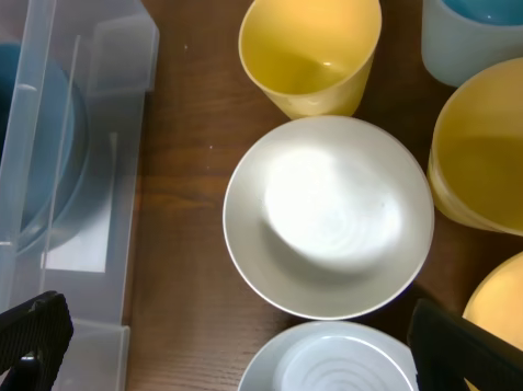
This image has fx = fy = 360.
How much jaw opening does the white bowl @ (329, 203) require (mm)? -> 118 mm
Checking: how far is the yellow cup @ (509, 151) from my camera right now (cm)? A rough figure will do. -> 21 cm
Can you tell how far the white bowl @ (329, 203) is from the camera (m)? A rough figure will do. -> 0.25 m
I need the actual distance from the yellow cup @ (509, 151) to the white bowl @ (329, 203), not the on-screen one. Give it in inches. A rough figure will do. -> 4 in
